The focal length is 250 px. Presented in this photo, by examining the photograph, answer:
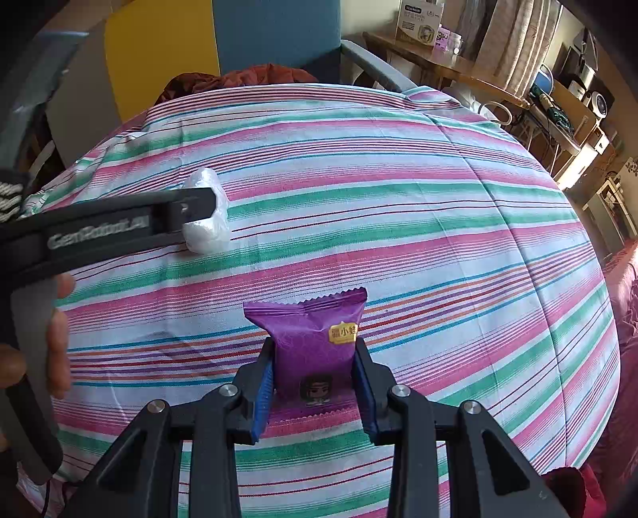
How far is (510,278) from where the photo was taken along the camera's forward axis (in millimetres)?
170

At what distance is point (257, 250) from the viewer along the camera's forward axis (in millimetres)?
174

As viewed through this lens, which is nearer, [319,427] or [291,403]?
[291,403]

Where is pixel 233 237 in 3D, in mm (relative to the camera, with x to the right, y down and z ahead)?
(-61, -31, 178)

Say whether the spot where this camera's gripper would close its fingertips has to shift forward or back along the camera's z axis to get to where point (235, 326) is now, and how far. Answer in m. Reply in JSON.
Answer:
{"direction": "forward", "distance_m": 0.022}

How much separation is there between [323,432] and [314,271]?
0.106 meters

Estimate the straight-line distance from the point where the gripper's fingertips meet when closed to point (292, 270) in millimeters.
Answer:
59

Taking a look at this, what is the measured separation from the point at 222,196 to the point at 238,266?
5.3 centimetres

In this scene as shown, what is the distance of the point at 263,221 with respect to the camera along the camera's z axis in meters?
0.185

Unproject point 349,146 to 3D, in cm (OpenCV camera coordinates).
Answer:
(3.7, -13.7, 22.7)

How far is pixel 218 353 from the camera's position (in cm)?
14.3

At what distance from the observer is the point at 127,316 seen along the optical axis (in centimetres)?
14.8

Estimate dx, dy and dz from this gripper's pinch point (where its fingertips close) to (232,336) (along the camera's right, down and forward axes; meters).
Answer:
(-0.053, 0.001, 0.019)

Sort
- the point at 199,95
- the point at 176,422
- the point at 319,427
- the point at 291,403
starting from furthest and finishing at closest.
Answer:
the point at 199,95 > the point at 319,427 > the point at 291,403 > the point at 176,422

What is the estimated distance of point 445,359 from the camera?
14.3 centimetres

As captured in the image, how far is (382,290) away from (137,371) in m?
0.184

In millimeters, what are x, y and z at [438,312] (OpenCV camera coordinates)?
(89, 24, 157)

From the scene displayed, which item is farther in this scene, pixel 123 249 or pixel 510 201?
pixel 510 201

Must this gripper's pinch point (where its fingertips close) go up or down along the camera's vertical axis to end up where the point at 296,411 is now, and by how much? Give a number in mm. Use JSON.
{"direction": "down", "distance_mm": 26}

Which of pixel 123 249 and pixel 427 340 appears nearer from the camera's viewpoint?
pixel 123 249

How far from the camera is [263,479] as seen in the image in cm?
10.9

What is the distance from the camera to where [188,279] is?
0.163 m

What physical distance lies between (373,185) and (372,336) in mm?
133

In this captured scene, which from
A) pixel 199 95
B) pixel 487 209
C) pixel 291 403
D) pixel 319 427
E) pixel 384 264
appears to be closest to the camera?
pixel 291 403

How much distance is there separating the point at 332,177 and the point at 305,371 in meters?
0.172

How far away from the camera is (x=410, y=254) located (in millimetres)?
177

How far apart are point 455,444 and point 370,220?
165 mm
